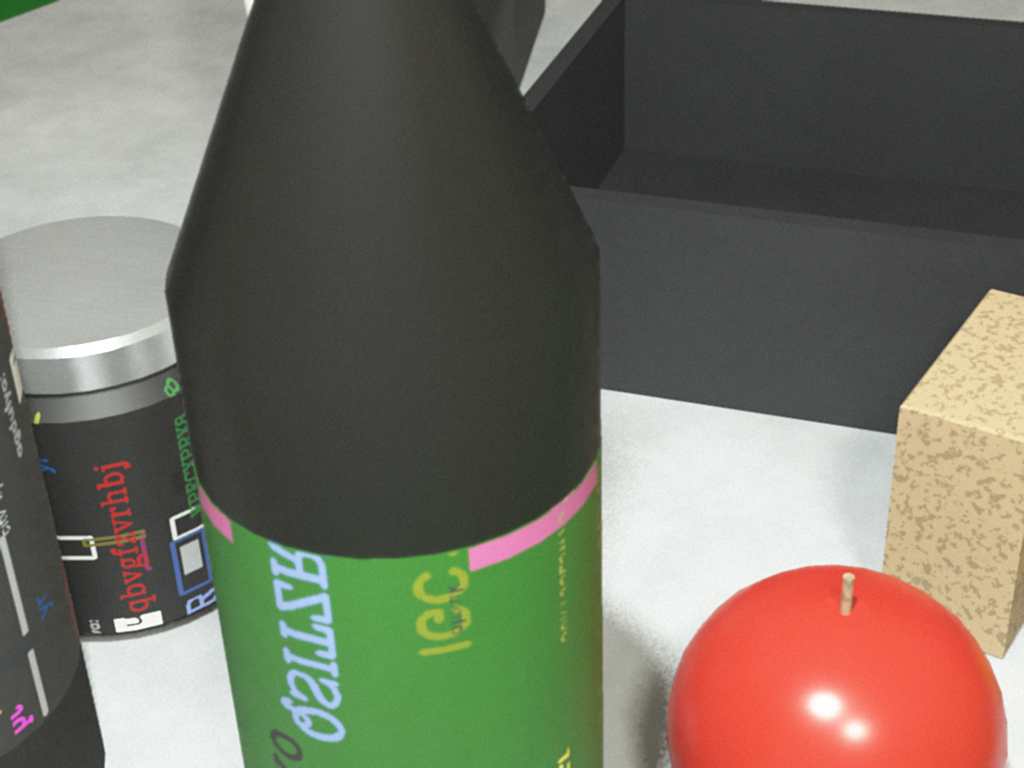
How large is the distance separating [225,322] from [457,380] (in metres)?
0.039

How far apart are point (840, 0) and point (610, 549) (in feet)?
1.644

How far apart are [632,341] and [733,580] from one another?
0.360 feet

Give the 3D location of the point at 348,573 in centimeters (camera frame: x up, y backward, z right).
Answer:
(-3.2, -28.2, -2.8)

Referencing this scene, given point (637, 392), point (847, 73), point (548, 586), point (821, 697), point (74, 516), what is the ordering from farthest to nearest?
point (847, 73) > point (637, 392) > point (74, 516) > point (821, 697) > point (548, 586)

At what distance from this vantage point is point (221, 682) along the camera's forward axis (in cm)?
47.5

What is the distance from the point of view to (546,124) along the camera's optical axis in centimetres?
64.0

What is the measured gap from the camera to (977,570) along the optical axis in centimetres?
46.1

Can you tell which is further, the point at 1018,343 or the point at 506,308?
the point at 1018,343

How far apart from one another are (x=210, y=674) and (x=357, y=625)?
0.203 m

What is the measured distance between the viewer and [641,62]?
2.413ft

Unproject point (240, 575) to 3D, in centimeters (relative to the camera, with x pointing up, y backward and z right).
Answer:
(-3.4, -29.7, -4.8)

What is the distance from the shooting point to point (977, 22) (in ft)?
2.234

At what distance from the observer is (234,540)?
293 mm

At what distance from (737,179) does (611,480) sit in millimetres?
226

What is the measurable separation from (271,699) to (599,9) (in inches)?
18.17

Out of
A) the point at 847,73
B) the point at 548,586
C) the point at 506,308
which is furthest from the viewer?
the point at 847,73

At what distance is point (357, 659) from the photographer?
0.293m

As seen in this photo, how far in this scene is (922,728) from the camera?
14.31 inches

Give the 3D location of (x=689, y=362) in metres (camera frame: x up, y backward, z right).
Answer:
(0.007, -0.579, 0.062)

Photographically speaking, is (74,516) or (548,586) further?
(74,516)

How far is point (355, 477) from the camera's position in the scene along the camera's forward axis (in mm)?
271
